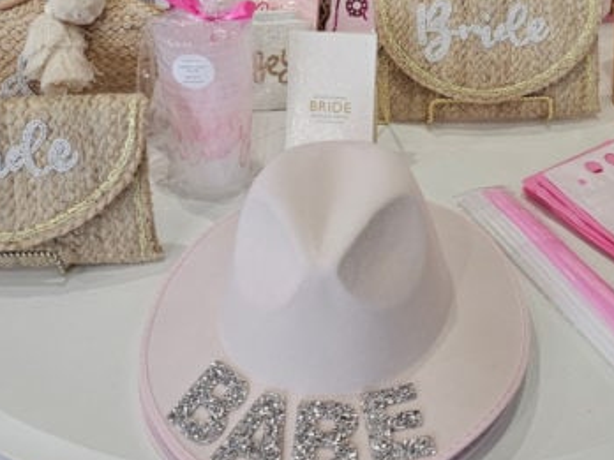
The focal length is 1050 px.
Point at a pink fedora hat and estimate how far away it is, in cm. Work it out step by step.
Position in the image: (332, 339)
Edges: (159, 445), (491, 240)
Size in pixels = √((491 − 159)² + (445 − 240)²) = 390 px
Real size ≈ 29.3 cm
Depth = focal length × real size / size in pixels = 1050 × 29.3 / 390 = 78.9 cm
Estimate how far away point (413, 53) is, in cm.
110.5
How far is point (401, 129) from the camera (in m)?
1.162
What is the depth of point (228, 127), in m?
1.026
